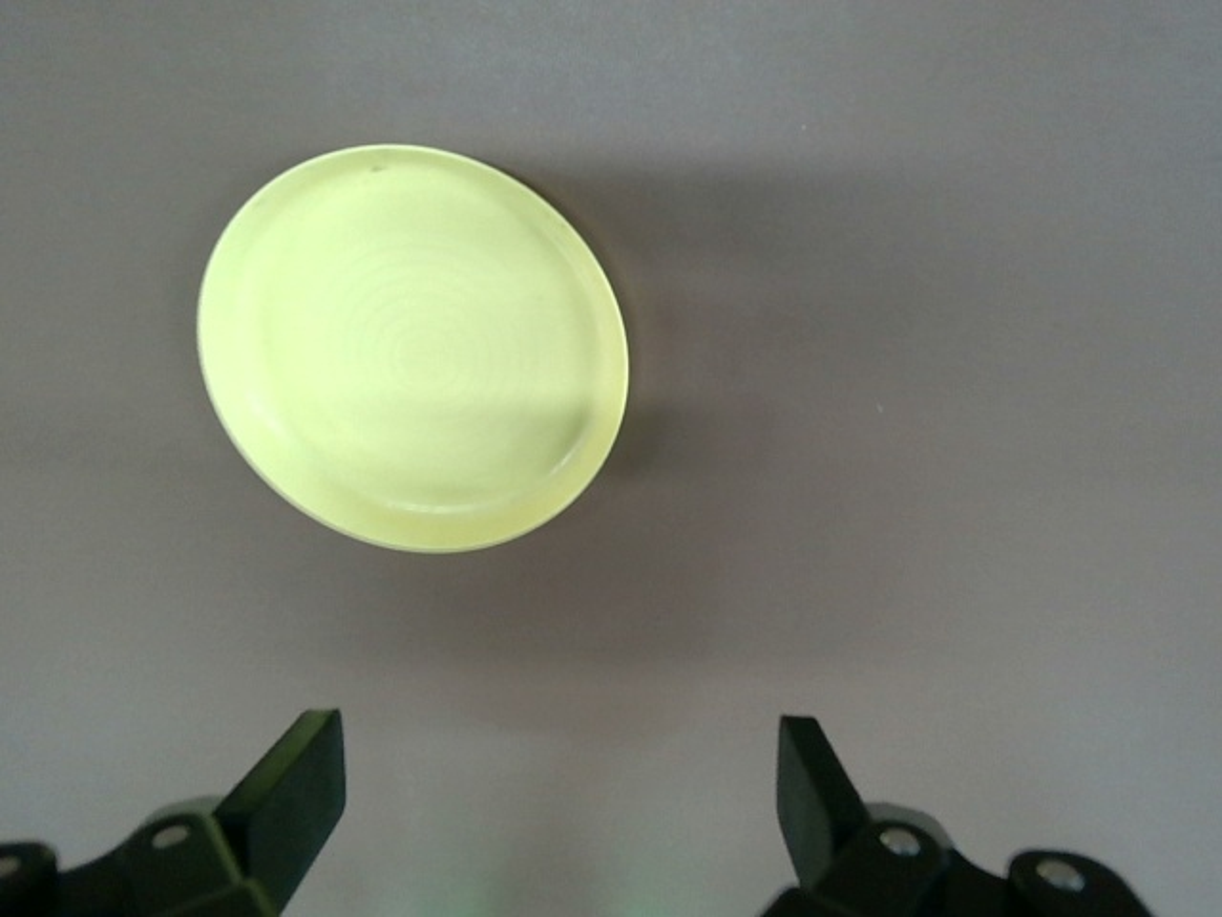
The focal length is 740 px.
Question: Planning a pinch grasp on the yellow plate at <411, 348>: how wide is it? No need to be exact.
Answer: 189 mm or so.

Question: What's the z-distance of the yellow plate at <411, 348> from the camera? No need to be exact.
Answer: I'd estimate 336 mm.

